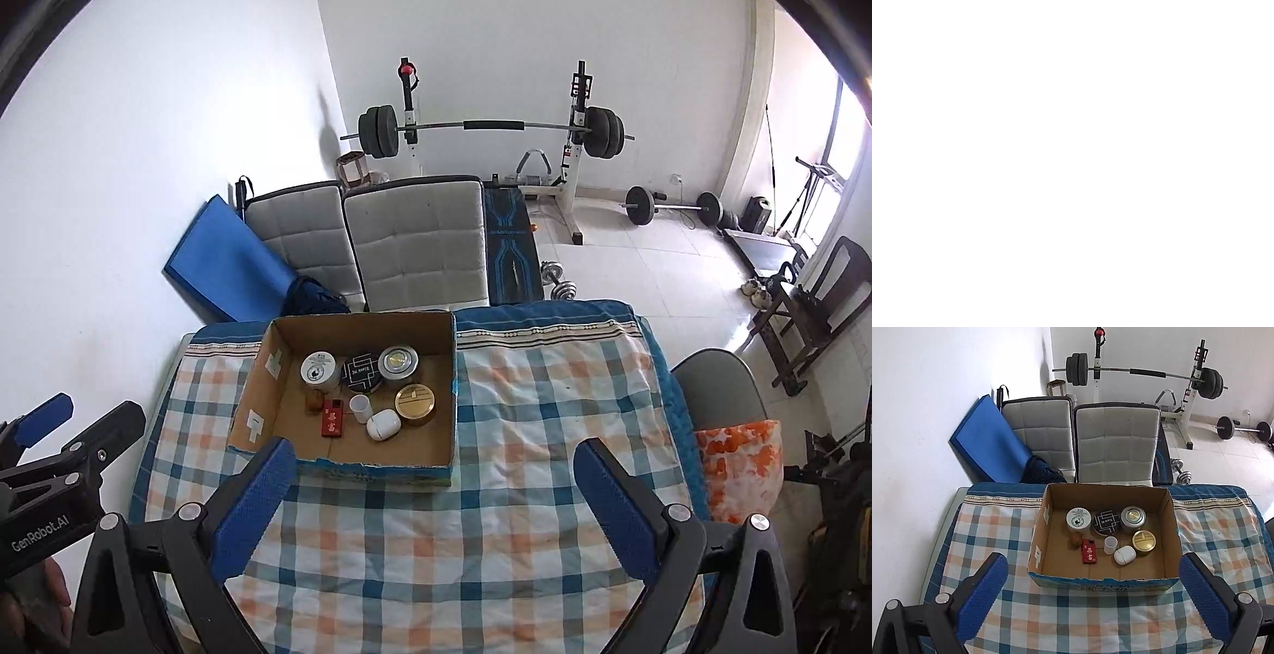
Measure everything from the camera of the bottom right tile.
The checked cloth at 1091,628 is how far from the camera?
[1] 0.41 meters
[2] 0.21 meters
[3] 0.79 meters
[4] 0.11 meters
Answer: 1
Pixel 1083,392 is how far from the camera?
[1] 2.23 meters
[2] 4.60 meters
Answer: 1
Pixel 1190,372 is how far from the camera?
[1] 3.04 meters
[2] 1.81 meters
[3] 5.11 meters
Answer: 2
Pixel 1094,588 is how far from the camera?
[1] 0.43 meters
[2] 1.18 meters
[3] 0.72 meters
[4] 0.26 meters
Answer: 1
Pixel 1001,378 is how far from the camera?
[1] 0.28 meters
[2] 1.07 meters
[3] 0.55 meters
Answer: 2
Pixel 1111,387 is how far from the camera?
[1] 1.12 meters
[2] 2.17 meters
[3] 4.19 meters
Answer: 2
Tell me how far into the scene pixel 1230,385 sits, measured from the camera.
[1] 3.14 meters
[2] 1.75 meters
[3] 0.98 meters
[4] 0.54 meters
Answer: 2
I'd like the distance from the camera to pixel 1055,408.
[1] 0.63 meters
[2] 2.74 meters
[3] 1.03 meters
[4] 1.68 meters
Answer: 3
